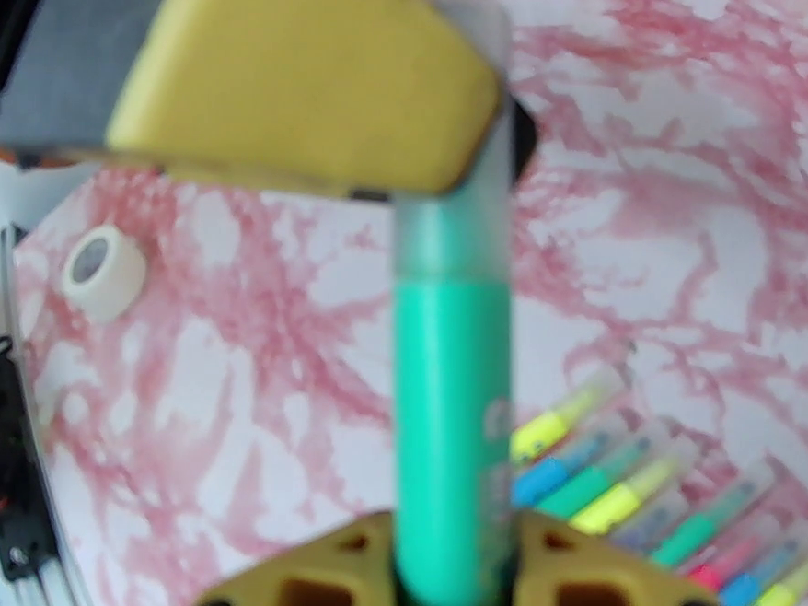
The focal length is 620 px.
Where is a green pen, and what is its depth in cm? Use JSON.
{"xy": [455, 543], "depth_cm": 6.8}
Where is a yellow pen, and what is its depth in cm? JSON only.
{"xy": [782, 596], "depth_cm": 19.4}
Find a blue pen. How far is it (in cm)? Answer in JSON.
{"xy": [787, 553], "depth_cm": 21.1}
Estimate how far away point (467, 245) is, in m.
0.07
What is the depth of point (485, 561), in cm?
7.0
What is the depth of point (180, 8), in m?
0.05
